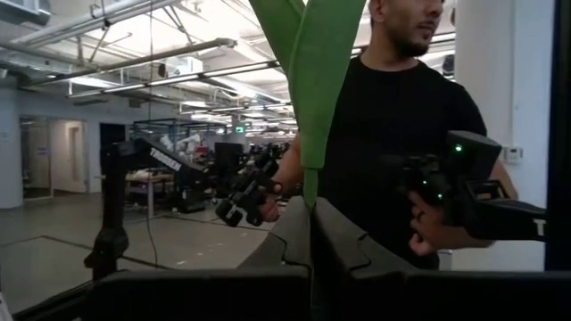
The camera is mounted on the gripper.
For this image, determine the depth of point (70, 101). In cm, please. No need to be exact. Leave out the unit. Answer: 547
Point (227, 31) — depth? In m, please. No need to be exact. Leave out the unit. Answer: 3.83
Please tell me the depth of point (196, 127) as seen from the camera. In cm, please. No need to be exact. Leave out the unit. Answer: 538
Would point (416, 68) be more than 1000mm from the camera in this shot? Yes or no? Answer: No
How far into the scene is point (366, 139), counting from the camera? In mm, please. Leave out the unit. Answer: 640
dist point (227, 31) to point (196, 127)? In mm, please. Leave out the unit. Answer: 2086
